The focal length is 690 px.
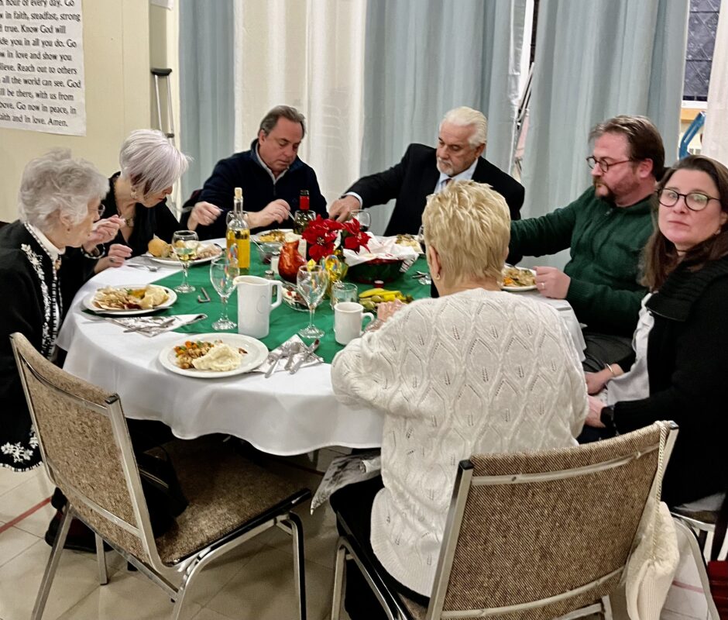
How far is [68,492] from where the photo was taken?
1533 millimetres

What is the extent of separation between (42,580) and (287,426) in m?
0.92

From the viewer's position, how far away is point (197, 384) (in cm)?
159

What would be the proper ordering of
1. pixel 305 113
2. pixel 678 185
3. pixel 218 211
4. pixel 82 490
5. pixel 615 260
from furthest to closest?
pixel 305 113 > pixel 218 211 > pixel 615 260 > pixel 678 185 > pixel 82 490

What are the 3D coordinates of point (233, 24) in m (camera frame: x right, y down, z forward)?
(-0.79, -1.74, 4.18)

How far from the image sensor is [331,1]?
12.7 ft

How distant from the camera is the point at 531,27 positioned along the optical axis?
3486 millimetres

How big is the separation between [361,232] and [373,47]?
6.56 ft

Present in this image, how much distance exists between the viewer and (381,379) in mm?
1321

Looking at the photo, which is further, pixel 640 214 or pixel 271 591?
pixel 640 214

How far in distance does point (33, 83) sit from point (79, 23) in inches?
23.6

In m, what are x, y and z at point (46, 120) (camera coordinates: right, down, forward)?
(-2.23, -1.33, 4.80)

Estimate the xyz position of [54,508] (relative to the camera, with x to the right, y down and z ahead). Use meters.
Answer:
(-1.01, 0.65, 2.24)

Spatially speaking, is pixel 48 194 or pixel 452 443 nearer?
pixel 452 443

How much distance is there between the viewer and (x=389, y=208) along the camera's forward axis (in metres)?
3.91

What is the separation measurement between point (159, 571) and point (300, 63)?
3.35 metres

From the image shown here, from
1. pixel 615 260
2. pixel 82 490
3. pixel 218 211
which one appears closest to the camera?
pixel 82 490

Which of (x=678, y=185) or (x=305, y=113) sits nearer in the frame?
(x=678, y=185)

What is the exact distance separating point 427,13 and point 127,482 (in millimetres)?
3007

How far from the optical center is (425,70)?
3631mm

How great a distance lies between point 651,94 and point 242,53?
7.78 ft

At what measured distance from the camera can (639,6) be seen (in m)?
3.07

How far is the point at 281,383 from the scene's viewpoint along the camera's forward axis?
1.60m
